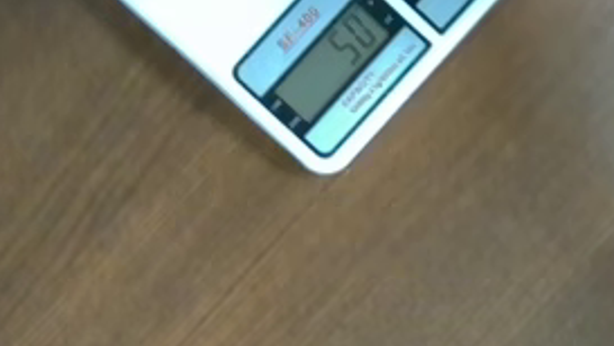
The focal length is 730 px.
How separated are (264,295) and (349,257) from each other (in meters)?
0.041

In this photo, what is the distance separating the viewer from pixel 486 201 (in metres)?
0.325

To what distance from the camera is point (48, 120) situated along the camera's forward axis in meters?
0.334

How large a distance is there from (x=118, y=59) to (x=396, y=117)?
5.08 inches

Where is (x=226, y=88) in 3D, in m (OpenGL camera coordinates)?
(-0.034, 0.035, -0.314)

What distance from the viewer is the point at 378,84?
31.8cm

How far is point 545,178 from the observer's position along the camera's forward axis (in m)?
0.326

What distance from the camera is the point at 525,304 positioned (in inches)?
12.49

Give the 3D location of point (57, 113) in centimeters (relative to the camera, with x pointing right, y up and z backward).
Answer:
(-11.4, 2.7, -33.4)

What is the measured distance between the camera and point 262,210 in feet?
1.067

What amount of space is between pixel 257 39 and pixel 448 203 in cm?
10.9

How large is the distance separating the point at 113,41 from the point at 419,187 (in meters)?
0.154

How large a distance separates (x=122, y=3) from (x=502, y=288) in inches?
8.41

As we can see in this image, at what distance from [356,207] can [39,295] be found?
5.79 inches

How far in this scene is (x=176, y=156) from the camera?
0.330 metres

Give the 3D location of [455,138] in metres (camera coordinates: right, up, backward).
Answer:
(0.066, 0.015, -0.330)

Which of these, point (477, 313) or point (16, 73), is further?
point (16, 73)

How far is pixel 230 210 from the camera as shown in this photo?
32.5cm

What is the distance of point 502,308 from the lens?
0.317 m
